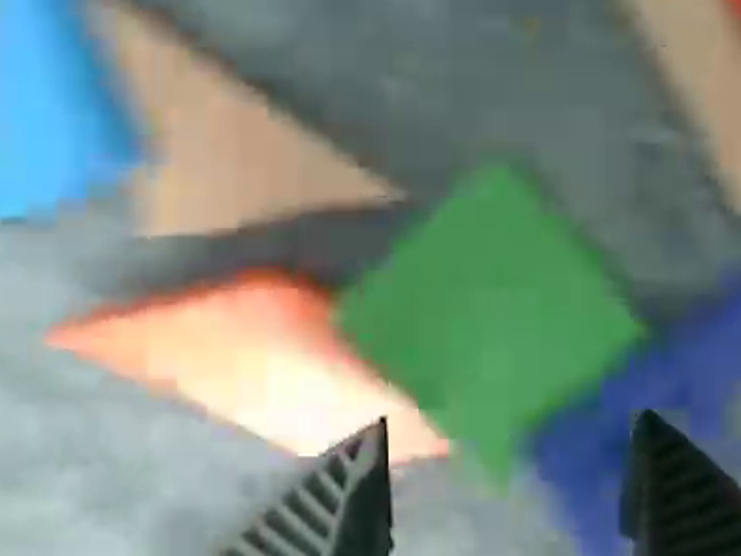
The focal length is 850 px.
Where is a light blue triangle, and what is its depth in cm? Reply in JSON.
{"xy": [53, 140], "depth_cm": 11.6}
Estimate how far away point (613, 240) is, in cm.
13.5
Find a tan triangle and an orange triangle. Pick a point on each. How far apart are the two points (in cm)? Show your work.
Tan triangle: pixel (238, 164), depth: about 11.9 cm
Orange triangle: pixel (249, 349), depth: about 13.1 cm
Difference in the image plane: about 2.6 cm
Depth difference = 13.1 - 11.9 = 1.2 cm
Straight-line distance = sqrt(difference in the image plane^2 + depth difference^2) = sqrt(2.6^2 + 1.2^2) = 2.9 cm
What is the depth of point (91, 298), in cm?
13.8
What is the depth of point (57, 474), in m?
0.152
